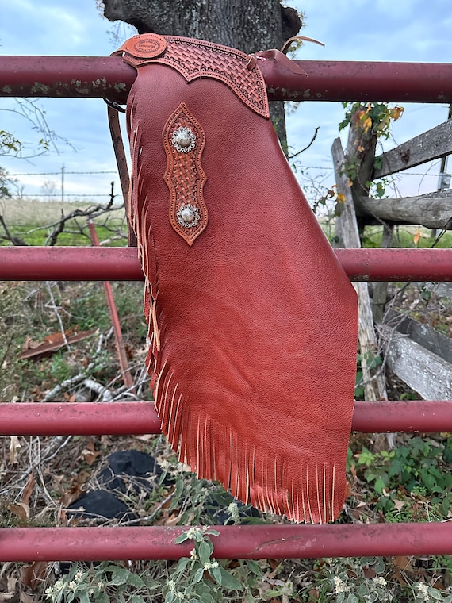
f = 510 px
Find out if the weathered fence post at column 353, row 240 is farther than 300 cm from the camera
No.
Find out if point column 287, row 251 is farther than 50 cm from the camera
Yes.
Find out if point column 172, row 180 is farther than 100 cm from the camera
No.
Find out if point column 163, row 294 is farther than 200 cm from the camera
No.
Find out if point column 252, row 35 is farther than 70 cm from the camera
Yes.
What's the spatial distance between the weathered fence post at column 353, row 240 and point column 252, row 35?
68.5 cm.
